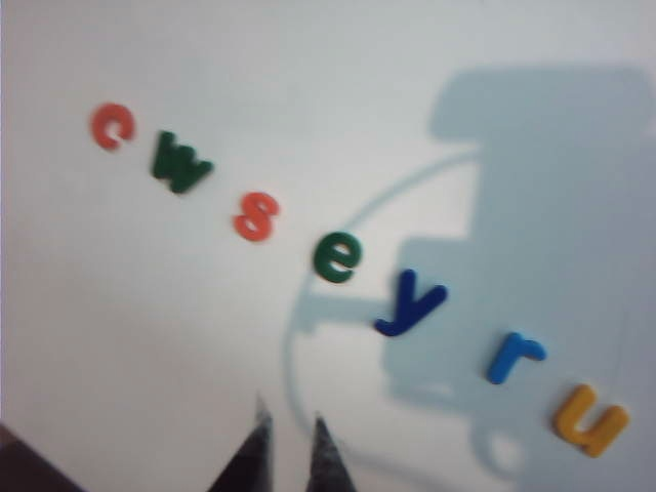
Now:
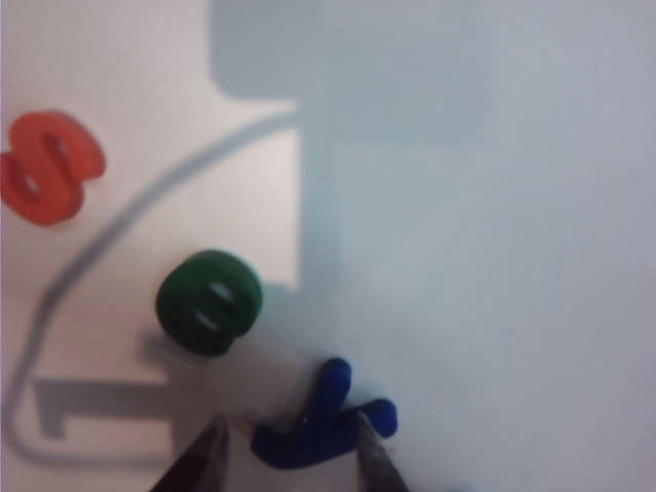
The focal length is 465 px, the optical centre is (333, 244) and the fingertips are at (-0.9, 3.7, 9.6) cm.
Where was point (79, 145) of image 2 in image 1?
[268, 203]
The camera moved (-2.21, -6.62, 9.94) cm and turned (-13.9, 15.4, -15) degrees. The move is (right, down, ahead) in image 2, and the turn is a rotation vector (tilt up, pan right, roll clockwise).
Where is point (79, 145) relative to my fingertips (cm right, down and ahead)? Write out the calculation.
In image 1: (268, 203)
Lens distortion: small
Without the rotation = (268, 203) rotated by (13.9, -15.4, 15) degrees = (156, 41)
Shift in y = 41 - 145 = -104 px
Pixels from centre = 41 - 244 = -203 px
Depth = (focal length * move down - pixels from centre * move ahead) / shift = (465 * (-6.62) - (-203) * 9.94) / (-104) = (-3078.3 - (-2017.82)) / (-104) = -1060.48 / (-104) = 10.2 cm
Right of the camera = (x - centre x) * depth / focal length = (79 - 333) * 10.2 / 465 = -5.6 cm
Down from the camera = (y - centre y) * depth / focal length = (145 - 244) * 10.2 / 465 = -2.2 cm
From the fingertips = (right, down, depth) - fingertips = (-5.6, -2.2, 10.2) - (-0.9, 3.7, 9.6) = (-4.7, -5.9, 0.6) cm
Is that point where the fingertips would close? no
